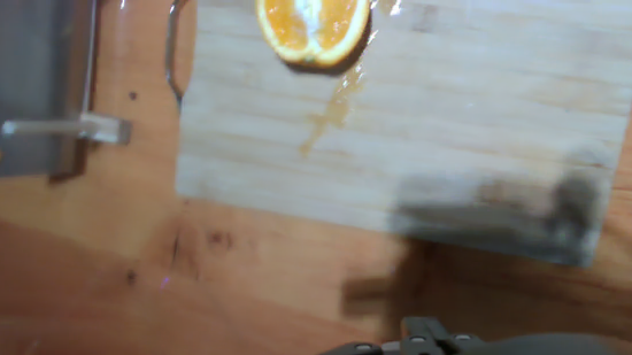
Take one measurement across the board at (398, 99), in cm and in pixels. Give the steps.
Real size ~ 32.4 cm
Opposite edges: (194, 69), (624, 134)
Size in the image = sqrt((624 - 194)**2 + (134 - 69)**2) = 435 px
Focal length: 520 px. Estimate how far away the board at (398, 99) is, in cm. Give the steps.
Depth = focal length * real size / size in the image = 520 * 32.4 / 435 = 38.7 cm
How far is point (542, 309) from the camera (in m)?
0.411
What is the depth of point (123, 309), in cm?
47.9
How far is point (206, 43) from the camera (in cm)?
40.7
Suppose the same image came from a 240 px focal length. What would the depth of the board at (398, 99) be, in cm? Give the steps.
Depth = focal length * real size / size in the image = 240 * 32.4 / 435 = 17.9 cm
